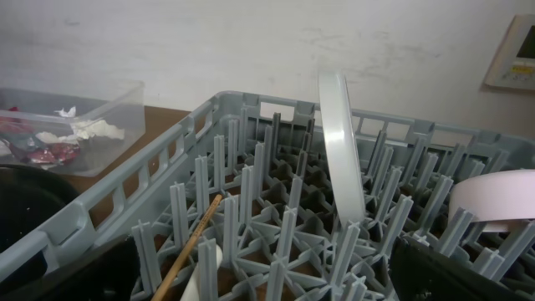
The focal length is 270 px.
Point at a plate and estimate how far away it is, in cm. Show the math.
Location: (341, 150)
Endpoints: (325, 149), (356, 145)
Span in pixels = sqrt((356 - 325)**2 + (149 - 145)**2) = 31 px
True span ~ 2.7 cm
Distance = focal length * true span / span in pixels = 270 * 2.7 / 31 = 23.5 cm
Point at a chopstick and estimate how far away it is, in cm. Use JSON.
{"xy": [188, 246], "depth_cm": 27.3}
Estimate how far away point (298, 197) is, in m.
0.28
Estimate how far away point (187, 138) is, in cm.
36.6
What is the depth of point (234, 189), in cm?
38.6
